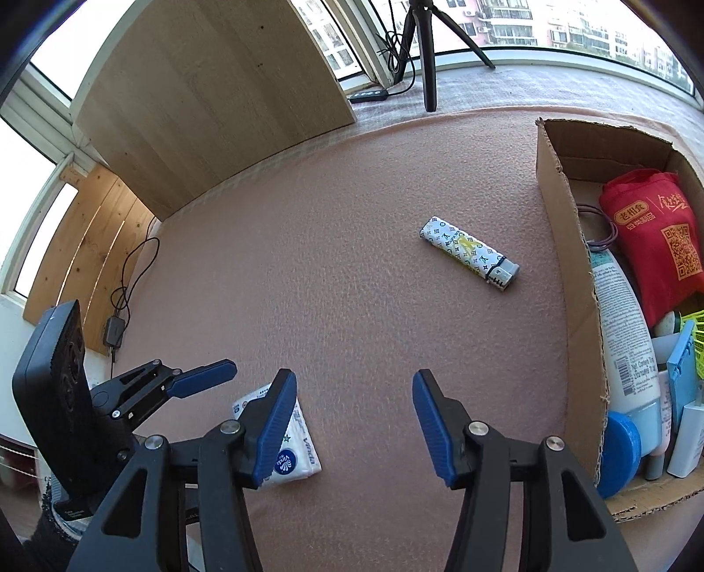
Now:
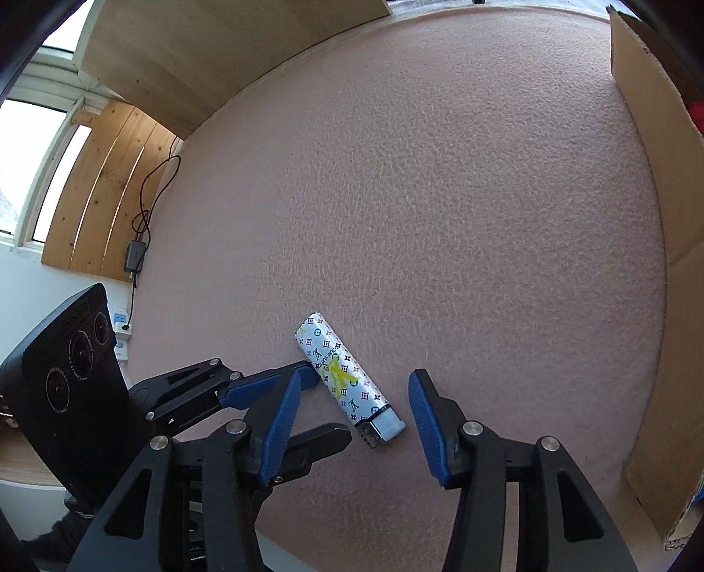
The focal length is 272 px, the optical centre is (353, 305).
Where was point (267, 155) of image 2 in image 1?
[250, 261]
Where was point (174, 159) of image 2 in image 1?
[152, 240]
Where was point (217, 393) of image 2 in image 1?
moved
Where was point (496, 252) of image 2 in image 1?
[434, 349]
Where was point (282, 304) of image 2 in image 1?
hidden
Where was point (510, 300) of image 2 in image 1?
[446, 381]
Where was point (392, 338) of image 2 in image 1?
[364, 415]
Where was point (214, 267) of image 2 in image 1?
[205, 357]
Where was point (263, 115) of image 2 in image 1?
[243, 218]
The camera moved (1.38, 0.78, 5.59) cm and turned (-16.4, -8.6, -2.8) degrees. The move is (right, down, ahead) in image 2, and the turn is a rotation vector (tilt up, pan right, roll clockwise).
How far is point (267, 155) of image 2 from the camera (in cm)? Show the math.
In image 1: (250, 261)
Lens distortion: too large to triangulate
Depth by eye ≈ 23.2 cm
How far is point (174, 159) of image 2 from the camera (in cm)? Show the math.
In image 1: (152, 240)
Lens distortion: too large to triangulate
Depth by eye ≈ 48.0 cm
